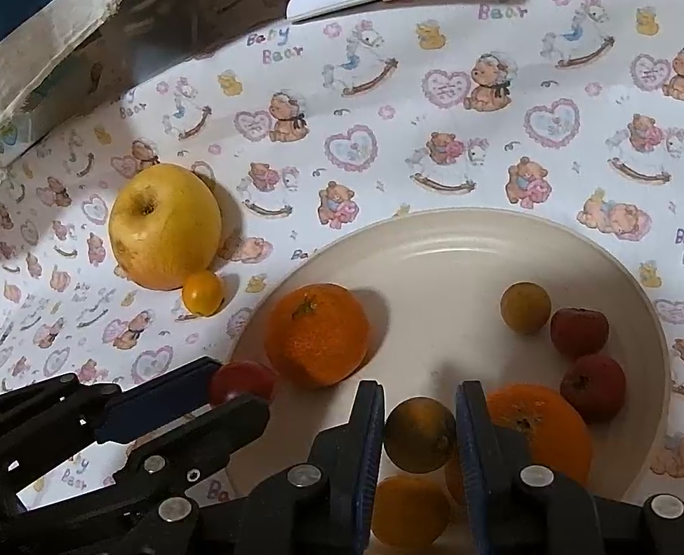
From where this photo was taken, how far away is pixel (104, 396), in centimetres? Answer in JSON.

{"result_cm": 14.4}

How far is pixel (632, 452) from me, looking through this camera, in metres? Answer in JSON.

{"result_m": 0.115}

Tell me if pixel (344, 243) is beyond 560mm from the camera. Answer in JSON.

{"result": false}

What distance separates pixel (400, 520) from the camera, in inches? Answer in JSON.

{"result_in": 4.9}

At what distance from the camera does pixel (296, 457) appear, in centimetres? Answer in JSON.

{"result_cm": 17.8}

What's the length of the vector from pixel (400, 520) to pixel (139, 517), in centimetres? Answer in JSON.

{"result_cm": 8.2}

